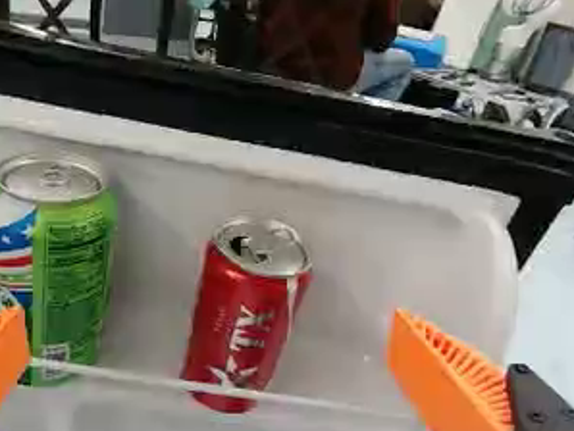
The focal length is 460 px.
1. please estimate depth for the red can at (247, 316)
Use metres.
0.224m.
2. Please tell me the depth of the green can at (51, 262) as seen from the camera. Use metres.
0.192m.
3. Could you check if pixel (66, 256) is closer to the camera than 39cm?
Yep.
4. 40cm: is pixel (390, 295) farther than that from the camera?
Nope.
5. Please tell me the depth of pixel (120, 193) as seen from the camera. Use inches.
9.7in.
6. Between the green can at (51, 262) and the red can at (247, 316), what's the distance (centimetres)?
9.5cm.
